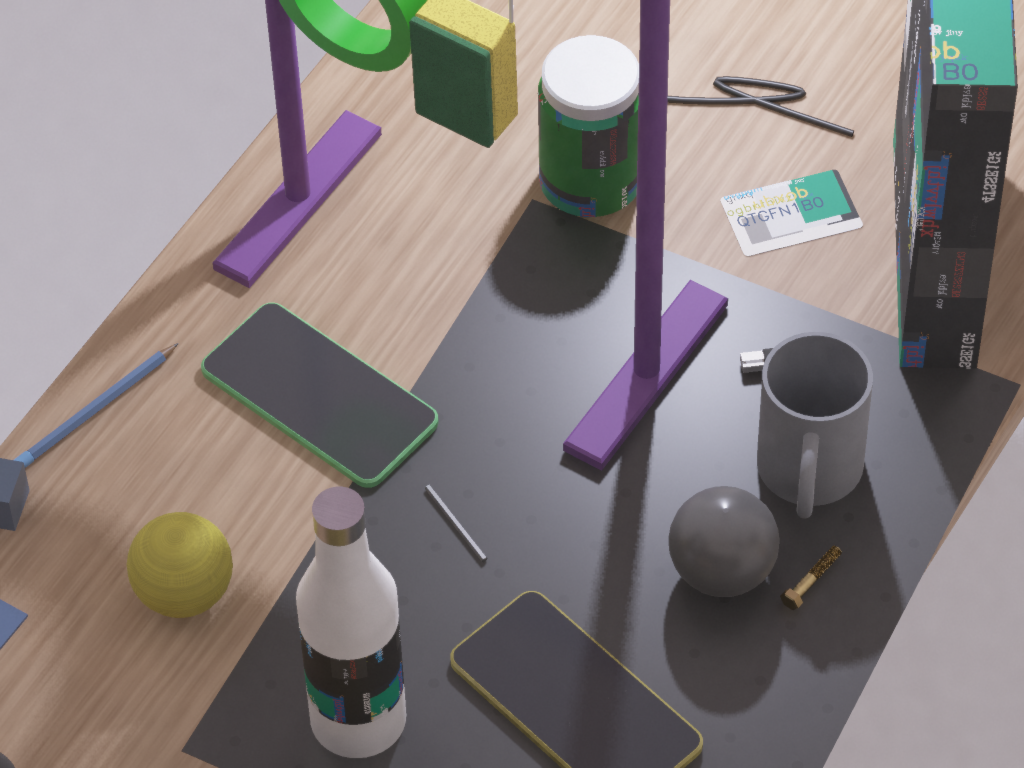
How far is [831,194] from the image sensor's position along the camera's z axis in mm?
2529

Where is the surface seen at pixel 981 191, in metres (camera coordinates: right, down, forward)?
(0.292, -0.120, 2.290)

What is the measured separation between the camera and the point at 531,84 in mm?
2593

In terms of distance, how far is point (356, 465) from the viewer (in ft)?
7.848

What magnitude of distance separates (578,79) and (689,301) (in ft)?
0.546

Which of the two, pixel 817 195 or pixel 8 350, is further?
pixel 8 350

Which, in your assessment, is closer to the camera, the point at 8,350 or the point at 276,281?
the point at 276,281

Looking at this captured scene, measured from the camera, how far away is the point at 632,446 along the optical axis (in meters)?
2.408

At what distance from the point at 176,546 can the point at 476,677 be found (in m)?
0.204

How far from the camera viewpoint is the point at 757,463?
239.4 centimetres

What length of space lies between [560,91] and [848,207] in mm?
229

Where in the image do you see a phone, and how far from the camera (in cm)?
[571,691], 228.8 cm

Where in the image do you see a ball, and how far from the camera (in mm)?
[179,564], 2286 mm

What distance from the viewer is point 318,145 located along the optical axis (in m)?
2.547

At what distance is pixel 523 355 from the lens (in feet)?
8.047

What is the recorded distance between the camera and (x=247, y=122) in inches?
148.56

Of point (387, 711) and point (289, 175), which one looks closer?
point (387, 711)

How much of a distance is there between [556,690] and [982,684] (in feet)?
3.774

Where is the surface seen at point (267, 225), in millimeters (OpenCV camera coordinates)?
(-167, -108, 2506)
